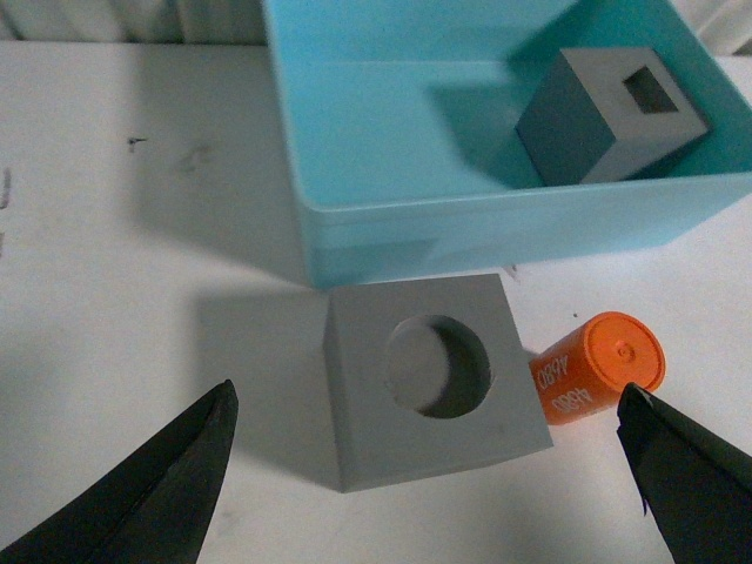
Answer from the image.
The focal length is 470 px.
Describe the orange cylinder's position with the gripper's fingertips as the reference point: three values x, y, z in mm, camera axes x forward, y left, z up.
(134, -95, -23)
